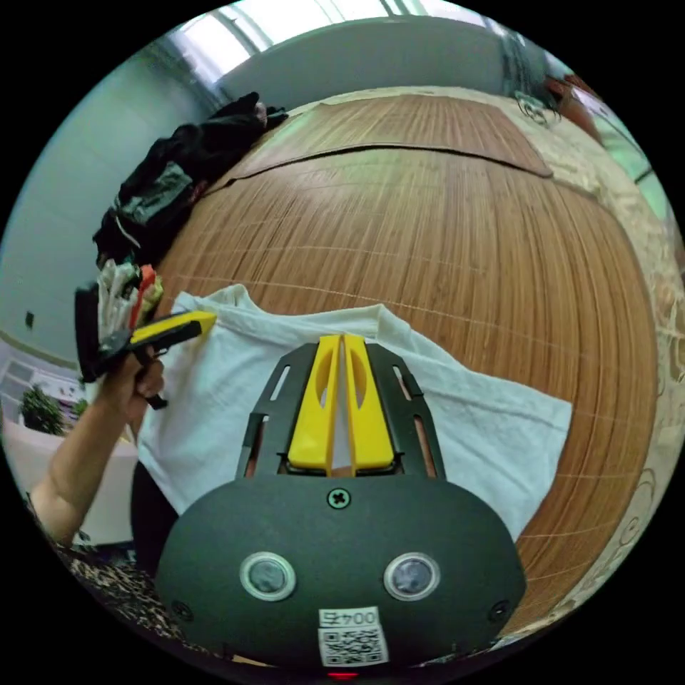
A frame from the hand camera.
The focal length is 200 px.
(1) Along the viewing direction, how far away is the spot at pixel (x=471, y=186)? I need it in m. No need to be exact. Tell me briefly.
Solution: The distance from the camera to the spot at pixel (x=471, y=186) is 0.20 m.
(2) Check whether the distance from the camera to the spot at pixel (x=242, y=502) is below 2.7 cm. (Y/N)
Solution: N.
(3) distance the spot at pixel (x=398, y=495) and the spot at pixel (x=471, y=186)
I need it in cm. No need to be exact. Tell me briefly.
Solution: The spot at pixel (x=398, y=495) and the spot at pixel (x=471, y=186) are 36 cm apart.
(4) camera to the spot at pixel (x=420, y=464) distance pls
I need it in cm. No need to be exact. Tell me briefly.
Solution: Along the camera's viewing axis, the spot at pixel (x=420, y=464) is 6 cm out.
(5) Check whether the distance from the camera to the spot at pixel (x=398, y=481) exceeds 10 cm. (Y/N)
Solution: N.
